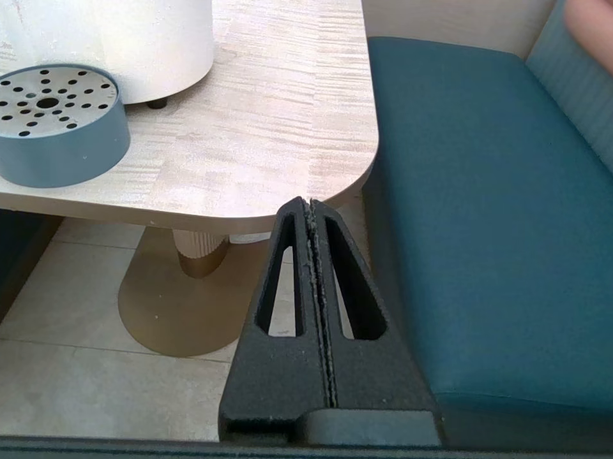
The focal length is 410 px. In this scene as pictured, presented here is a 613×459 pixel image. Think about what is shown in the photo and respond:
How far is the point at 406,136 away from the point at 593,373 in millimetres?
613

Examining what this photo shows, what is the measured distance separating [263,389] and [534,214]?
91.2 centimetres

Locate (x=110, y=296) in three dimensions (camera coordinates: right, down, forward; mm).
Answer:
(-535, 184, 1068)

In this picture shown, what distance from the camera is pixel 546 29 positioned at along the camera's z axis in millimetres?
1460

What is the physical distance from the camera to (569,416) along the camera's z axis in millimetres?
618

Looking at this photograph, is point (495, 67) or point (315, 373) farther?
point (495, 67)

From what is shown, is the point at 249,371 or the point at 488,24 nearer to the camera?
the point at 249,371

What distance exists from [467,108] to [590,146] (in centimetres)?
30.4

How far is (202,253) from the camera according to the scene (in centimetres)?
107.5

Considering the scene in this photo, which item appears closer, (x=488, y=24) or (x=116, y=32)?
(x=116, y=32)

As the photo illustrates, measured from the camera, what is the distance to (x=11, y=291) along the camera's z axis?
3.238ft

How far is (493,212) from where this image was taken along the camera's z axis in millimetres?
850

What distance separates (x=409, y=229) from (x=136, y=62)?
1.936ft

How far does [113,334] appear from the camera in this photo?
0.997 meters

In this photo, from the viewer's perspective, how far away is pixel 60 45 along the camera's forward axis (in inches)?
13.44

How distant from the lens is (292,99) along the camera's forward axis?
18.07 inches

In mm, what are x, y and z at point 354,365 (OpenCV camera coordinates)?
(9, 26, 78)
